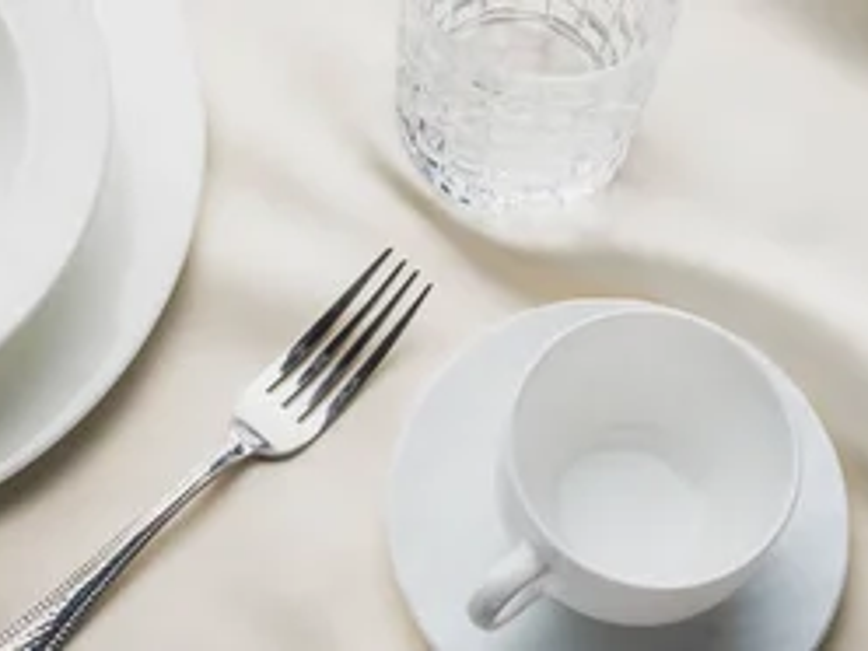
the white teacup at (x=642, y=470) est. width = 8.2 centimetres
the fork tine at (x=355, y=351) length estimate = 5.7 centimetres
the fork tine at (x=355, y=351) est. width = 0.4 centimetres
